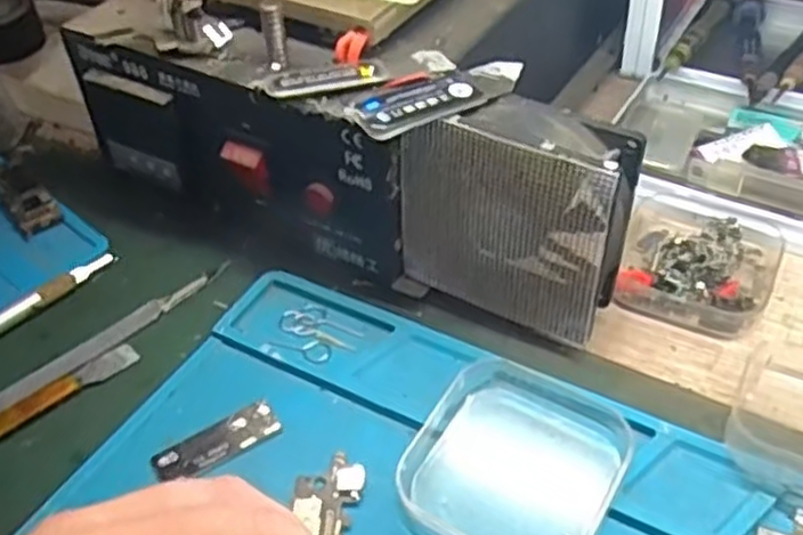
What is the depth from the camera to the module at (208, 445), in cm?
28.6
